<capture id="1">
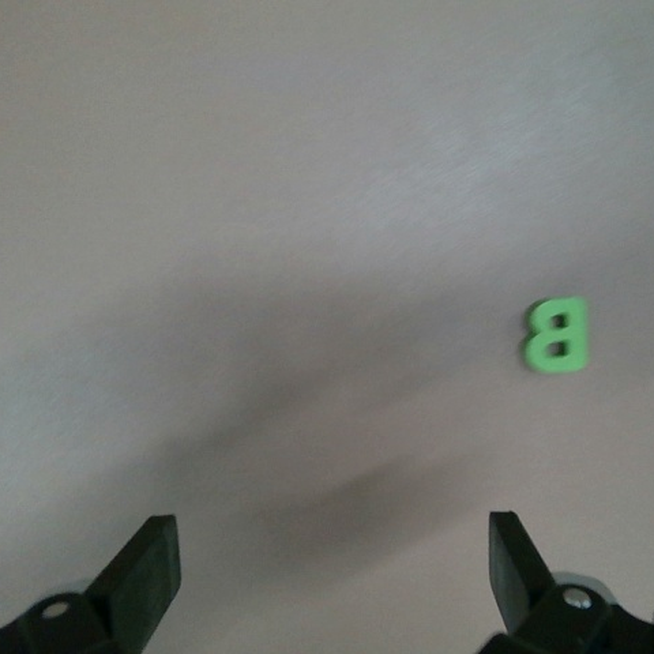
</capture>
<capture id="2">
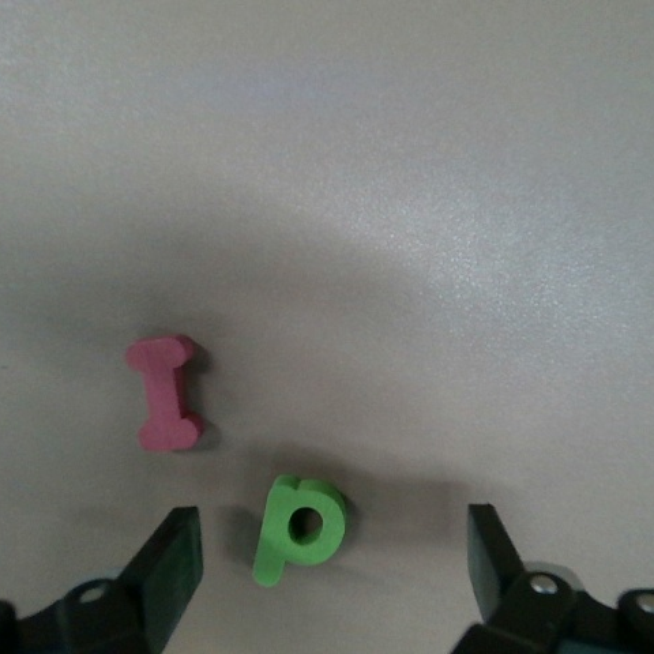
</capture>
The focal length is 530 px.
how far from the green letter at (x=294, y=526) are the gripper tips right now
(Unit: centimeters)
about 1.2 centimetres
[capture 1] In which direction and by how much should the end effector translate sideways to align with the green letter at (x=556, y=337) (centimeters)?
right 9.0 centimetres
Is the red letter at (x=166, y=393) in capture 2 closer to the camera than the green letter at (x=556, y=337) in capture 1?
yes
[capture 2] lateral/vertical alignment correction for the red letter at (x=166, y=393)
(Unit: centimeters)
left 4.6 centimetres, up 4.3 centimetres
